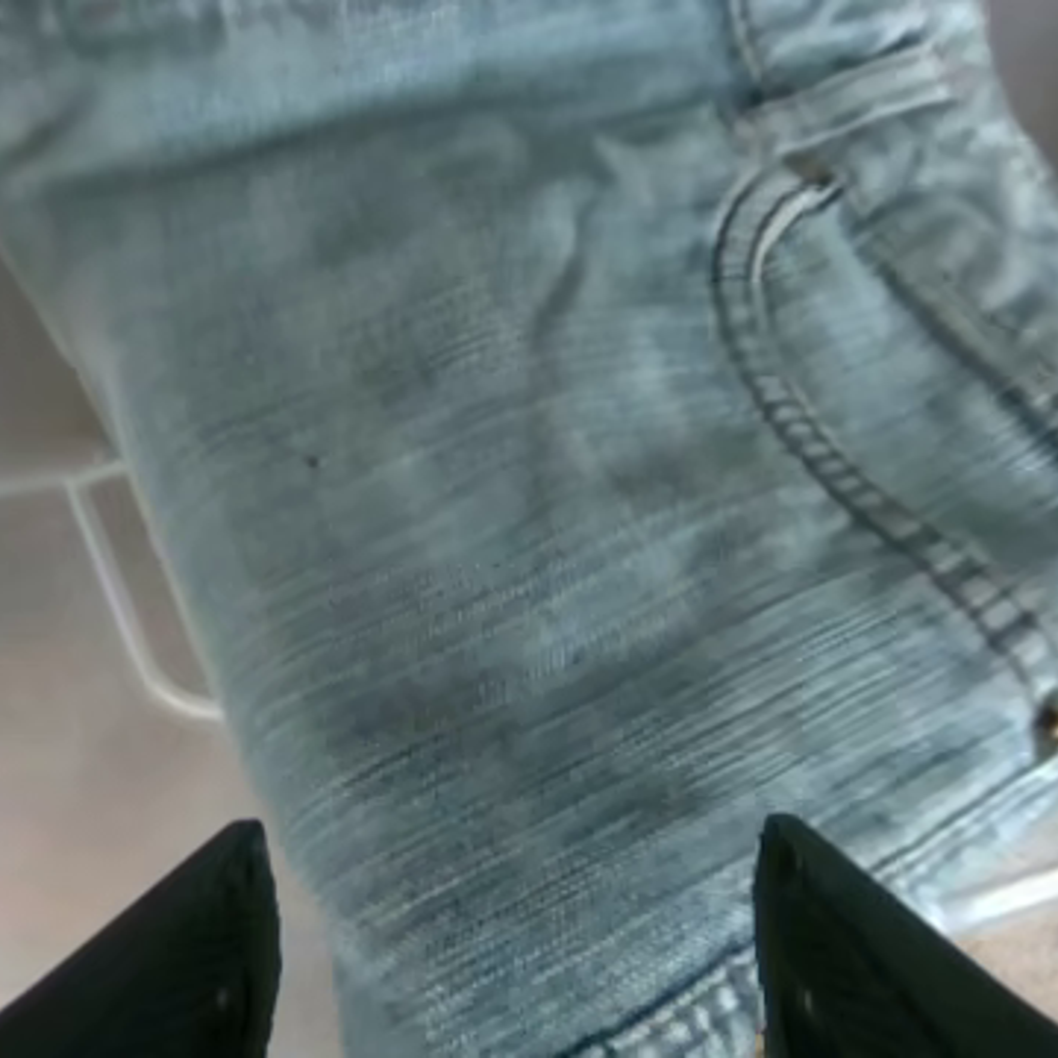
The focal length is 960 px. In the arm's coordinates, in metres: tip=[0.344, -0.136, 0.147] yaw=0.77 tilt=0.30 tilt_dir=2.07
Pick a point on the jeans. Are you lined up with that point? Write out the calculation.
Jeans: pixel (580, 501)
Going straight down, the gripper lands at: (500, 777)
Offset right in the image ≈ 0.012 m
Offset up in the image ≈ 0.031 m
Image right, in the arm's axes = (cos(yaw), sin(yaw)) = (cos(0.77), sin(0.77)) = (0.718, 0.696)
Image up, in the arm's axes = (-sin(yaw), cos(yaw)) = (-0.696, 0.718)
Move = offset right · image right + offset up · image up = 0.012 · (0.718, 0.696) + 0.031 · (-0.696, 0.718) = (-0.013, 0.031) m
Target = tip + move = (0.344, -0.136) + (-0.013, 0.031) = (0.331, -0.105) m
Length of the move = √((-0.013)² + 0.031²) = 0.034 m
Lined up (within 0.02 m)? 0.034 ≥ 0.02, so no
